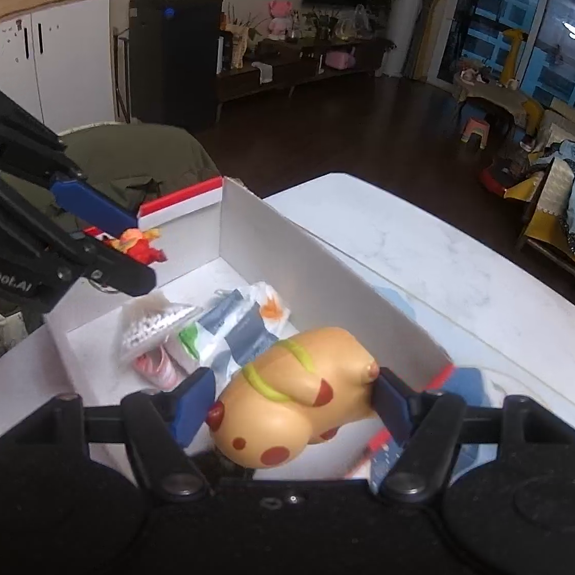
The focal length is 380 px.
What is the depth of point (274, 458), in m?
0.131
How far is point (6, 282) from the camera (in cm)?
10.6
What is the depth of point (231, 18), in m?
2.272
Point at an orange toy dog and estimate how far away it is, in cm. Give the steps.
Pixel: (308, 387)
Opposite edges: (214, 440), (369, 354)
Size in pixels = √((369 - 214)² + (440 - 354)²) = 177 px
True size ≈ 6.7 cm
Depth = focal length · true size / size in pixels = 380 · 6.7 / 177 = 14.4 cm
